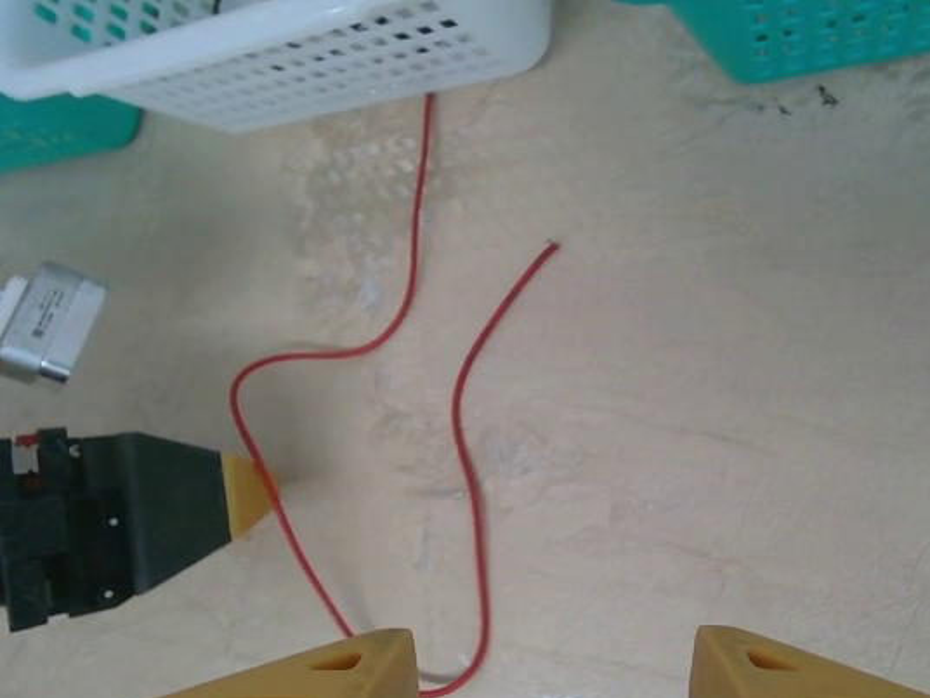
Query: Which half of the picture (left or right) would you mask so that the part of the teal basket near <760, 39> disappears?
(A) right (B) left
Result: A
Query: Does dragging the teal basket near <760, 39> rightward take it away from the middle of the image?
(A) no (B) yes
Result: B
